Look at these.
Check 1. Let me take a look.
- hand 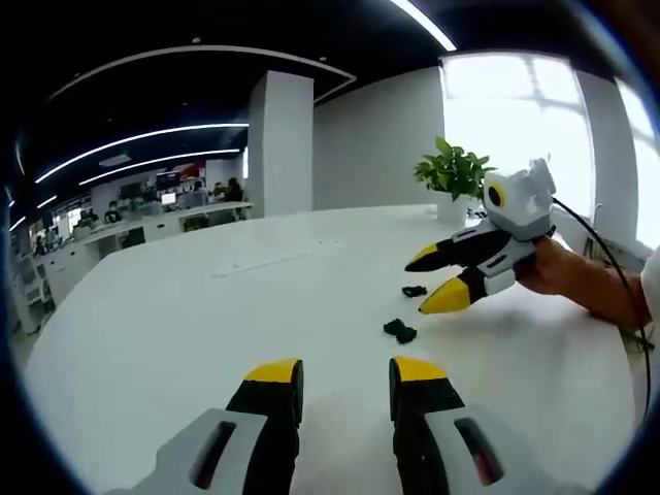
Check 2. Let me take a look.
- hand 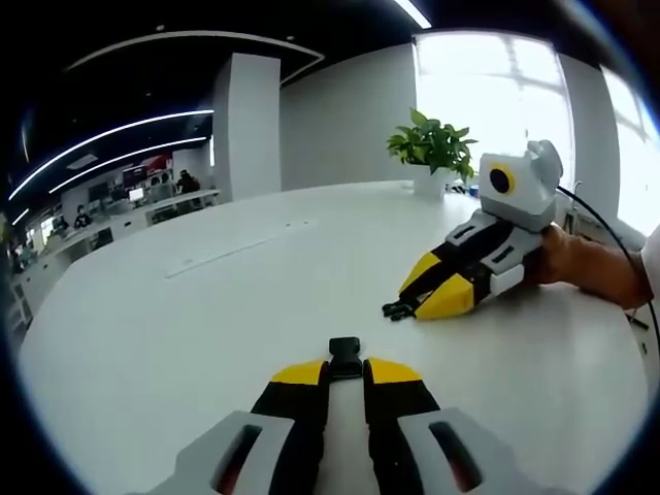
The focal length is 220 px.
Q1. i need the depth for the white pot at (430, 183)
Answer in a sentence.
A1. The white pot at (430, 183) sits about 29.7 in away.

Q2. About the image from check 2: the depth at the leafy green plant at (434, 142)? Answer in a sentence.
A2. Its depth is about 26.4 in.

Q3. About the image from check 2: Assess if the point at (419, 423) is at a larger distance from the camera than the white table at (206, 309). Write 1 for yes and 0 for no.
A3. 0

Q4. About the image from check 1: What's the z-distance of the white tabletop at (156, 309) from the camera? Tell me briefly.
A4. Around 8.4 in.

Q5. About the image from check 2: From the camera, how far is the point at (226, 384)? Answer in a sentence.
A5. It's 4.3 in away.

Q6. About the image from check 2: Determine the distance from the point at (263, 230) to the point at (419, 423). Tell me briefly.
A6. Best guess: 16.0 in.

